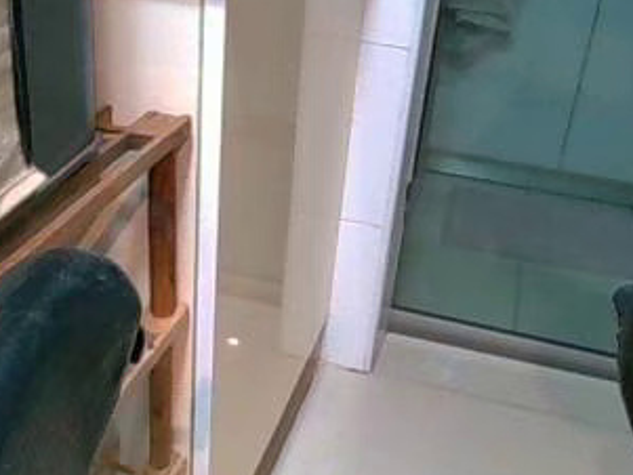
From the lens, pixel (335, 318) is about 1.28 m away.
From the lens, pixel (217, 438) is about 0.86 m away.
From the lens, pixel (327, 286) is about 1.21 m away.
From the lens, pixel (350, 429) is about 1.20 m away.
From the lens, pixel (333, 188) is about 1.11 m away.
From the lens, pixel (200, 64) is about 0.65 m away.
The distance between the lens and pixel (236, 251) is 0.79 m.
